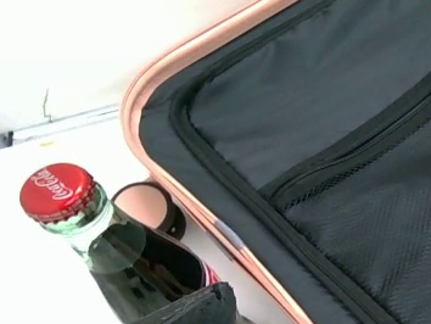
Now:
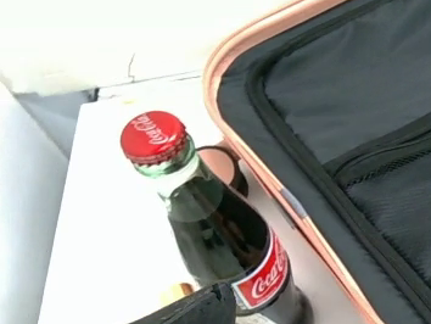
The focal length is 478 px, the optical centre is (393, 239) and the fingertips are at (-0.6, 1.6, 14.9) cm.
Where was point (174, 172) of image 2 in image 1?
[88, 224]
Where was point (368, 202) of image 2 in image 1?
[307, 224]
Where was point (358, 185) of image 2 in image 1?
[296, 207]
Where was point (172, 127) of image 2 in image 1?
[77, 179]
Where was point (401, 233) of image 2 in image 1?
[344, 251]
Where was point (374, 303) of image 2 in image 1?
out of view
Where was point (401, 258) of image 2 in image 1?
[346, 277]
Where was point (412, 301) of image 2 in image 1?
[361, 319]
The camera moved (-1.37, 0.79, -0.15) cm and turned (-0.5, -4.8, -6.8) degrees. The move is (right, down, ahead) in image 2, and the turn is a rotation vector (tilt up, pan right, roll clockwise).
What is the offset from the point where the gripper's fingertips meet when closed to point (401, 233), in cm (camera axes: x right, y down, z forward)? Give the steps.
Same point in image 1: (344, 251)
Lens distortion: small
Corrected for the turn = (344, 251) rotated by (0.5, 4.8, 6.8) degrees = (383, 243)
Shift in x = 383 - 401 = -18 px
Pixels from centre = 383 - 393 = -10 px
Depth = (focal length * move right - pixels from centre * move ahead) / shift = (478 * (-1.37) - (-10) * (-0.15)) / (-18) = (-654.86 - 1.5) / (-18) = -656.36 / (-18) = 36.5 cm
Right of the camera = (x - centre x) * depth / focal length = (401 - 393) * 36.5 / 478 = 0.6 cm
Down from the camera = (y - centre y) * depth / focal length = (233 - 239) * 36.5 / 478 = -0.5 cm
Offset = (right, down, depth) - fingertips = (0.6, -0.5, 36.5) - (-0.6, 1.6, 14.9) = (1.2, -2.1, 21.6) cm
Would the fingertips close on that exact spot? no
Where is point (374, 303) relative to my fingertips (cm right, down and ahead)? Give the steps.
Same point in image 1: out of view, so can't triangulate
Estimated depth ≈ 31.6 cm
Right of the camera = (x - centre x) * depth / focal length = (374 - 393) * 31.6 / 478 = -1.3 cm
Down from the camera = (y - centre y) * depth / focal length = (303 - 239) * 31.6 / 478 = 4.2 cm
Offset = (right, down, depth) - fingertips = (-1.3, 4.2, 31.6) - (-0.6, 1.6, 14.9) = (-0.7, 2.6, 16.7) cm
Would the fingertips close on that exact spot? no
